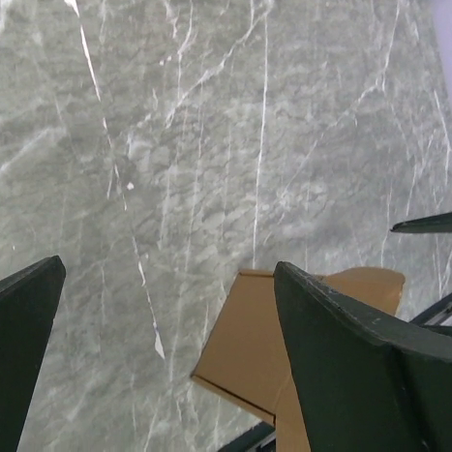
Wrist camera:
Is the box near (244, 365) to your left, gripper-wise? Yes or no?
no

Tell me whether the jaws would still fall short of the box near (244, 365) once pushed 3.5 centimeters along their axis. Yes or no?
no

